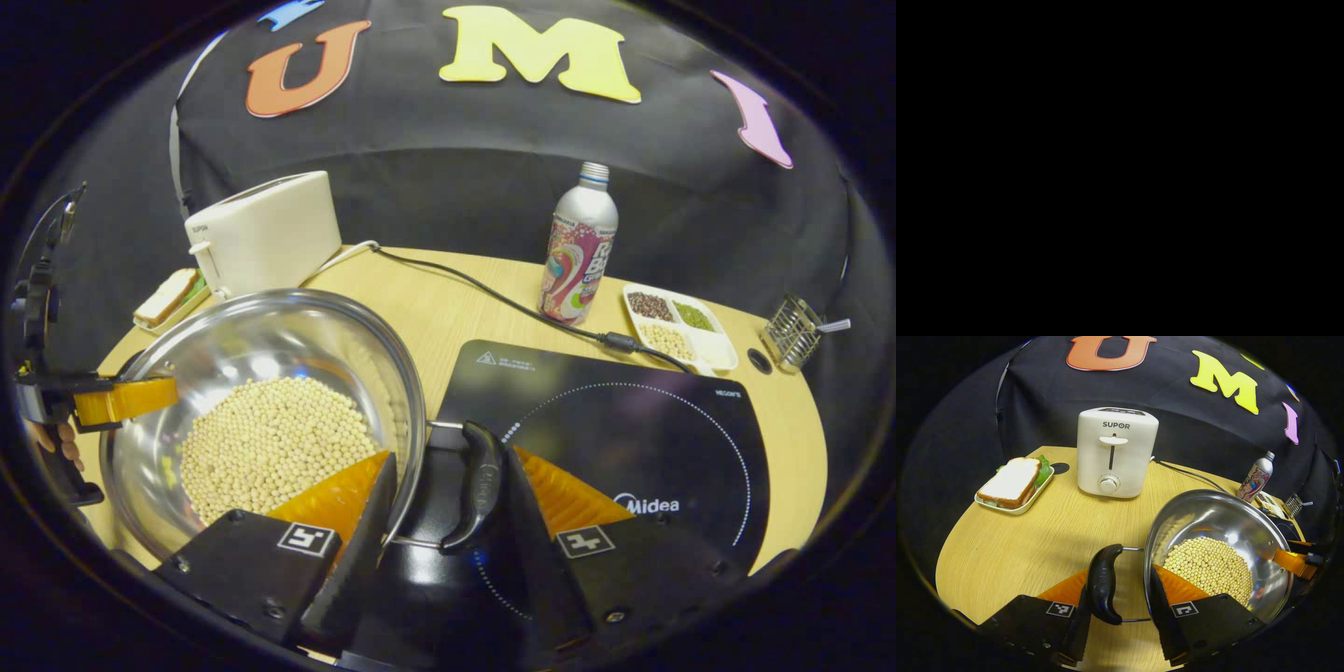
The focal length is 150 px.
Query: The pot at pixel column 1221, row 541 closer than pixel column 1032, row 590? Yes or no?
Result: No
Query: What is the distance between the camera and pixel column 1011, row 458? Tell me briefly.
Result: Pixel column 1011, row 458 sits about 44.6 centimetres away.
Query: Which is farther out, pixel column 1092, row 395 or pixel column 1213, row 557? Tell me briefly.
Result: pixel column 1092, row 395
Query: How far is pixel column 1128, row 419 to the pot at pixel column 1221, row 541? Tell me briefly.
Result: I'd say 24.7 centimetres.
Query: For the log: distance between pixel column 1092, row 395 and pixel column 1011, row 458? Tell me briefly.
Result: It's about 39.6 centimetres.
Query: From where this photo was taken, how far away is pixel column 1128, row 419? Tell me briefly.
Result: About 16.0 centimetres from the camera.
